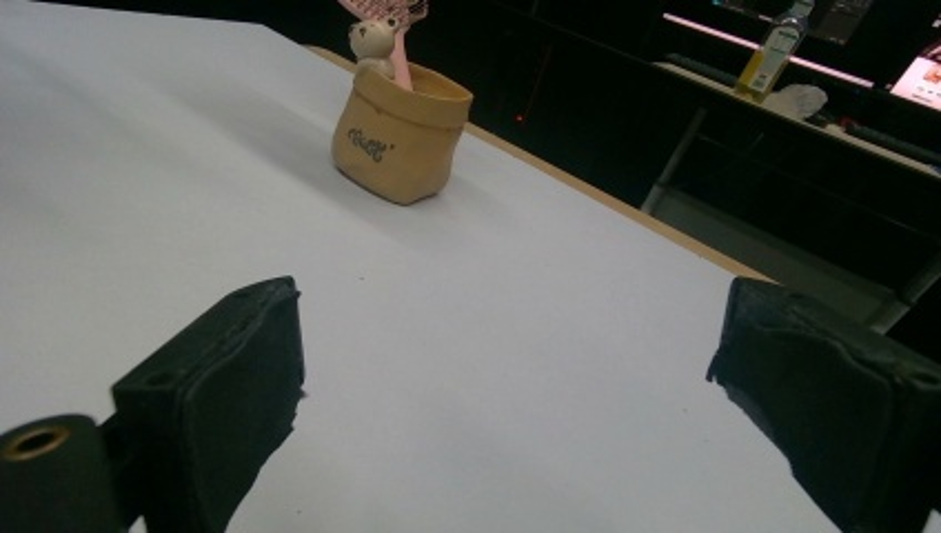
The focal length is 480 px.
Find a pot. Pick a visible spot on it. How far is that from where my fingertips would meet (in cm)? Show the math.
Where the fingertips would meet: at (507, 294), depth ≈ 11.2 cm
Pot: at (400, 141), depth ≈ 30.5 cm
Forward = object depth - fingertip depth = 30.5 - 11.2 = 19.3 cm
Right of the fingertips ≈ -5.2 cm
Down from the fingertips ≈ -8.6 cm
Total distance = sqrt(forward^2 + right^2 + down^2) = sqrt(19.3^2 + (-5.2)^2 + (-8.6)^2) = 21.8 cm
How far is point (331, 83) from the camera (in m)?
0.513
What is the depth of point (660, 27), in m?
1.436
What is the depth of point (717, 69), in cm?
133.3
